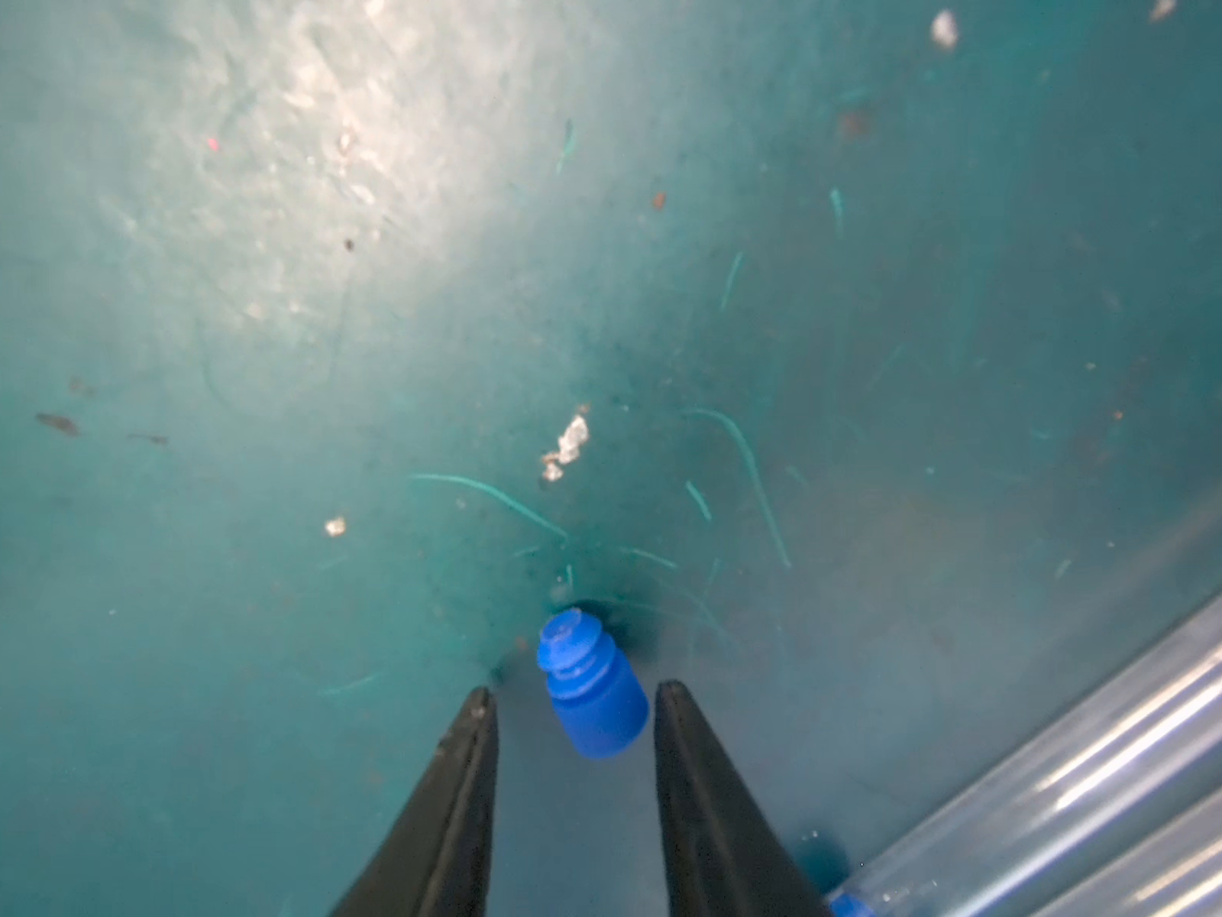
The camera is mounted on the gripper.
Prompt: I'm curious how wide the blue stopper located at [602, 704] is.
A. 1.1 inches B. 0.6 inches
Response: B

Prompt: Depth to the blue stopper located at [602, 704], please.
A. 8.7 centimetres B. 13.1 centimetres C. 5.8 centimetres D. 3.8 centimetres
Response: A

